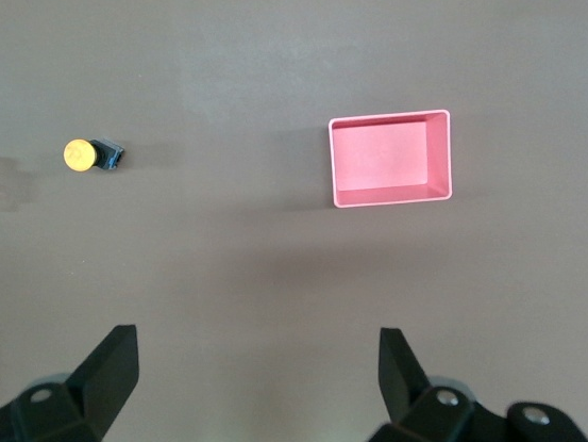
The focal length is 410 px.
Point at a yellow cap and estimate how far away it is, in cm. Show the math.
Pixel: (80, 154)
Edge pixels: (64, 154), (96, 154)
Span in the image = 96 - 64 = 32 px
Physical span: about 3.9 cm
Depth = focal length * physical span / span in the image = 410 * 3.9 / 32 = 50.0 cm
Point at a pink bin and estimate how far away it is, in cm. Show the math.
Pixel: (389, 157)
Edge pixels: (332, 163), (450, 154)
Span in the image = sqrt((450 - 332)^2 + (163 - 154)^2) = 118 px
Physical span: about 15.2 cm
Depth = focal length * physical span / span in the image = 410 * 15.2 / 118 = 52.8 cm
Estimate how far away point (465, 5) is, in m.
0.532
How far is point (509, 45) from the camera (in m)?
0.538
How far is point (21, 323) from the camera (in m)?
0.616
